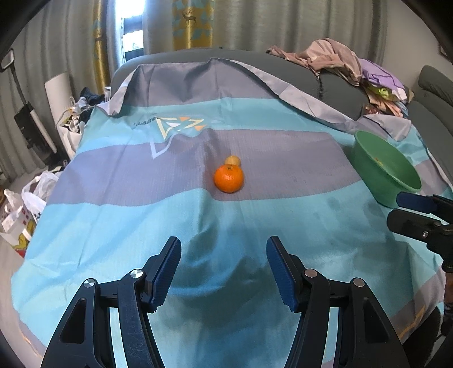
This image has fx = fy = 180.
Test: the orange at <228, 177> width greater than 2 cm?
Yes

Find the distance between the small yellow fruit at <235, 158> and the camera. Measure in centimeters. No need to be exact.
28 cm

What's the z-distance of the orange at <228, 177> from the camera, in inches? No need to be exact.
9 in

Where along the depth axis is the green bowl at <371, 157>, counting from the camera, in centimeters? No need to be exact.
22 cm

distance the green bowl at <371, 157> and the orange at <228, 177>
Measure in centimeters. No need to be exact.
26 cm

